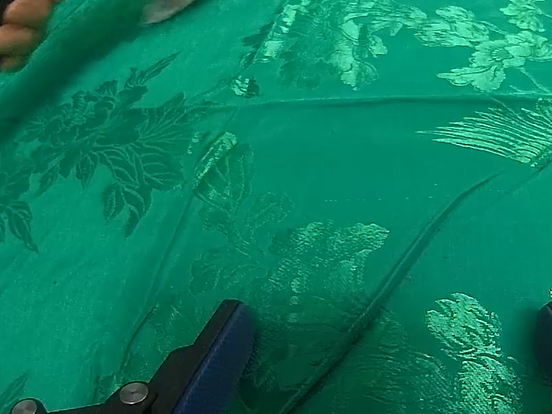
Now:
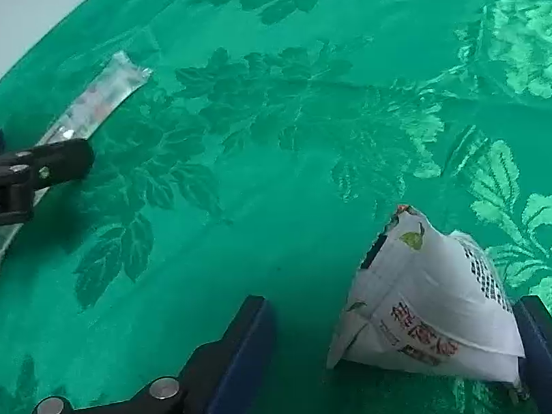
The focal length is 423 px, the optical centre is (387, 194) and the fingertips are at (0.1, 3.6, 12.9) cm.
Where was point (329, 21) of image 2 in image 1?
[145, 48]
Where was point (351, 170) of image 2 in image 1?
[117, 191]
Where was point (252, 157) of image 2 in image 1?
[57, 190]
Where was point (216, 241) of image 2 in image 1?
[25, 266]
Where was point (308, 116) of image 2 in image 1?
[100, 145]
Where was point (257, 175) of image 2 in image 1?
[57, 205]
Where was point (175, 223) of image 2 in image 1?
[4, 253]
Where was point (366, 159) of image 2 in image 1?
[131, 179]
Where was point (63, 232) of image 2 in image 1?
out of view
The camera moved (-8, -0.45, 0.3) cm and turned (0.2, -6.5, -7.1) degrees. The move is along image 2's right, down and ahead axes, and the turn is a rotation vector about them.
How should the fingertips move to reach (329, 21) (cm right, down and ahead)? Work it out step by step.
Same point in image 1: (145, 48)
Lens distortion: too large to triangulate
Estimated depth ~ 23.4 cm
Right of the camera ~ -3.5 cm
Down from the camera ~ -10.2 cm
Offset = (right, down, depth) - fingertips = (-3.5, -10.2, 23.4) - (0.1, 3.6, 12.9) = (-3.6, -13.8, 10.5) cm
Would the fingertips close on that exact spot? no
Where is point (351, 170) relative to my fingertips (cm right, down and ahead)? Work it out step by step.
Same point in image 1: (117, 191)
Lens distortion: too large to triangulate
Estimated depth ~ 16.0 cm
Right of the camera = (x - centre x) * depth / focal length = (351 - 387) * 16.0 / 423 = -1.4 cm
Down from the camera = (y - centre y) * depth / focal length = (170 - 194) * 16.0 / 423 = -0.9 cm
Offset = (right, down, depth) - fingertips = (-1.4, -0.9, 16.0) - (0.1, 3.6, 12.9) = (-1.5, -4.5, 3.1) cm
Would the fingertips close on that exact spot? no
